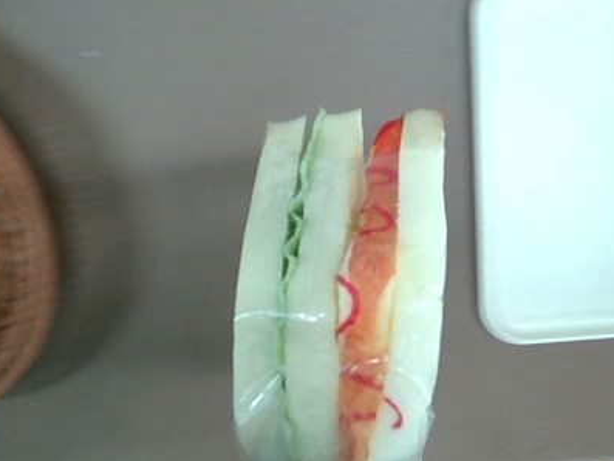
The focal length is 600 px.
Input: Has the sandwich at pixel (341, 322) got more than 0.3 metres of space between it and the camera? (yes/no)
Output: No
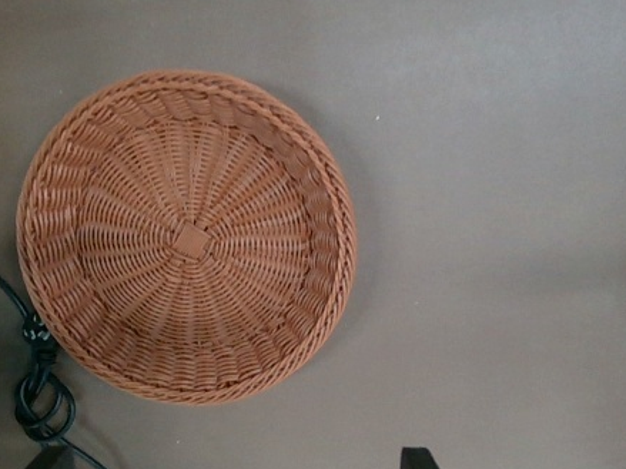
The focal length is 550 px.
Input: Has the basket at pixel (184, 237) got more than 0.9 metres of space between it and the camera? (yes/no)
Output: No
